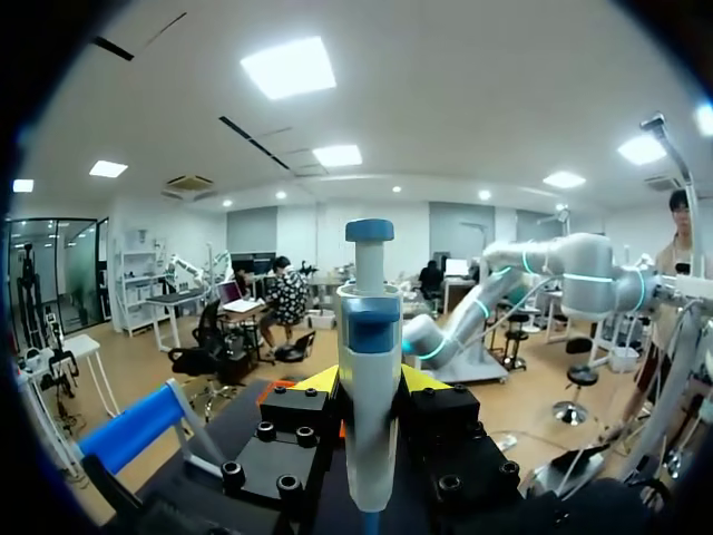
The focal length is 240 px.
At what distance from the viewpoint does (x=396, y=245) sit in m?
5.236

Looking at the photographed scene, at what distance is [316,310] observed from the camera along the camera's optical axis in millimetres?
4081

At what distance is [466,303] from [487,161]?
3086mm

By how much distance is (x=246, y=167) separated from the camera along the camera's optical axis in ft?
9.684

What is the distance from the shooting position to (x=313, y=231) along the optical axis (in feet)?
17.005

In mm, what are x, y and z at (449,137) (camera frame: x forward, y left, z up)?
(2311, -954, 1669)

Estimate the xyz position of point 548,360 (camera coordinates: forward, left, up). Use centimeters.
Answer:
(228.9, -234.5, -105.8)

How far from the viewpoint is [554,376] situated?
1.905 metres

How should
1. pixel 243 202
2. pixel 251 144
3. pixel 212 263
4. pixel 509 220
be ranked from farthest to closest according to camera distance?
pixel 509 220
pixel 243 202
pixel 212 263
pixel 251 144

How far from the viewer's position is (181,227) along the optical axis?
3.951 metres

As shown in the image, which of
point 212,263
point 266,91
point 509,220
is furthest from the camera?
point 509,220

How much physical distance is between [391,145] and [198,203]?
4207 millimetres

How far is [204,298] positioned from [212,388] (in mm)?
1374

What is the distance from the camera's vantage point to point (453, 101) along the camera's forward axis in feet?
5.209

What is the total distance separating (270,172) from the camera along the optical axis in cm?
333.1

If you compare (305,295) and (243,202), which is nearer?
(305,295)

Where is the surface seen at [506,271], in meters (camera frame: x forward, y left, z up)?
(0.696, -0.460, 0.026)

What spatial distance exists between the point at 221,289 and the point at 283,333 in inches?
66.46

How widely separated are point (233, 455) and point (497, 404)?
2056 mm

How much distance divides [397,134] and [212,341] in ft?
9.132

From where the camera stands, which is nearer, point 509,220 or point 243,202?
point 243,202

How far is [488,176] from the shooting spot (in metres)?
3.400

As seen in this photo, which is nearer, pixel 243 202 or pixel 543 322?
pixel 543 322
